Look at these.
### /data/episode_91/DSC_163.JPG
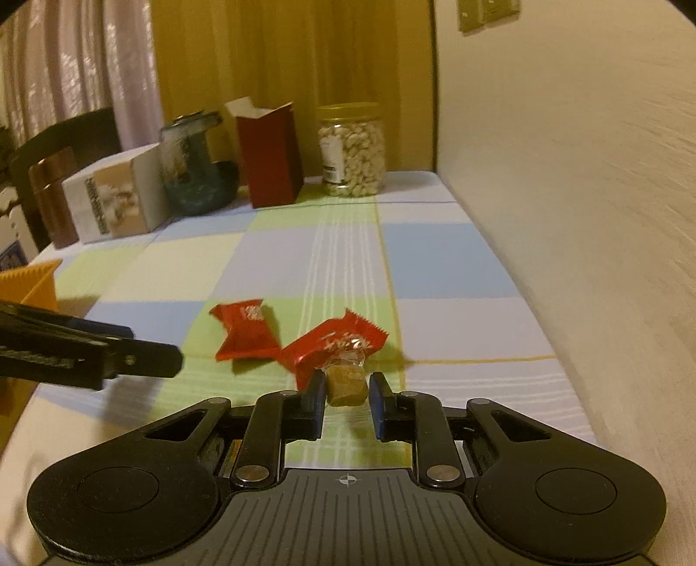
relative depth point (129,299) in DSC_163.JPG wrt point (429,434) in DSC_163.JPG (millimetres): 238
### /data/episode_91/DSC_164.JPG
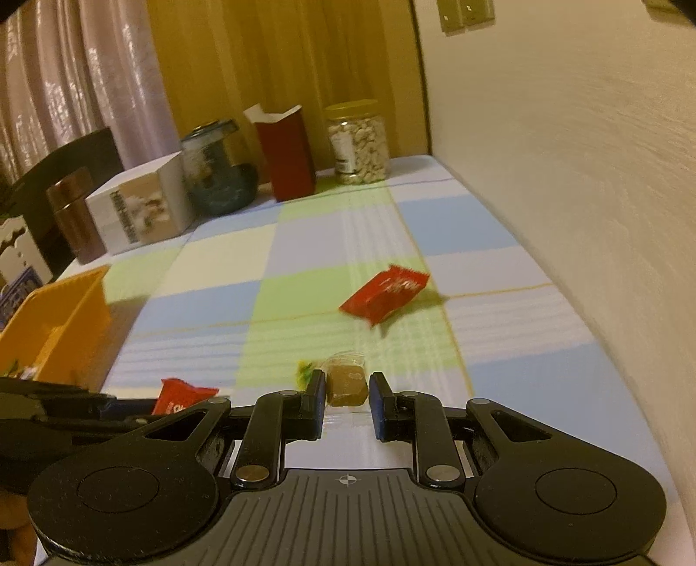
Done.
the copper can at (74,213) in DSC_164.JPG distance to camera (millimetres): 477
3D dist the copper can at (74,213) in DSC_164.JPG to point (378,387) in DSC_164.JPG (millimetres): 707
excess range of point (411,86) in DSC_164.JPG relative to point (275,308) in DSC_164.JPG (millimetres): 210
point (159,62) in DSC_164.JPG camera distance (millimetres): 436
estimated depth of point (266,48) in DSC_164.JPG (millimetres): 457
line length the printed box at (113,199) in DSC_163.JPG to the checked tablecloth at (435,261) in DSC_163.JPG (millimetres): 499
